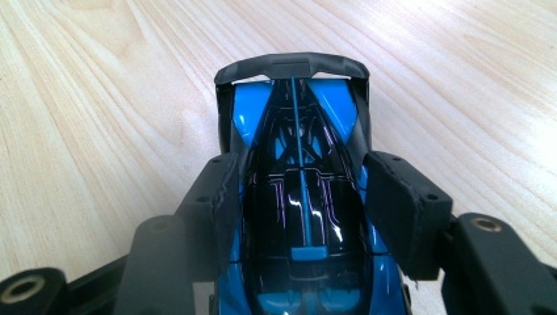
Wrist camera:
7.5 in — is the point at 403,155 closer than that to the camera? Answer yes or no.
yes
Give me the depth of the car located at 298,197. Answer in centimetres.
8.7 cm
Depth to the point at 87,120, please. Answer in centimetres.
15.8 cm
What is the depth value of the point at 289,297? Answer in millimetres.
81 mm
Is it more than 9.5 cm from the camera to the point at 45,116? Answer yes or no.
yes
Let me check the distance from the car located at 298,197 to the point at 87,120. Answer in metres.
0.137 m
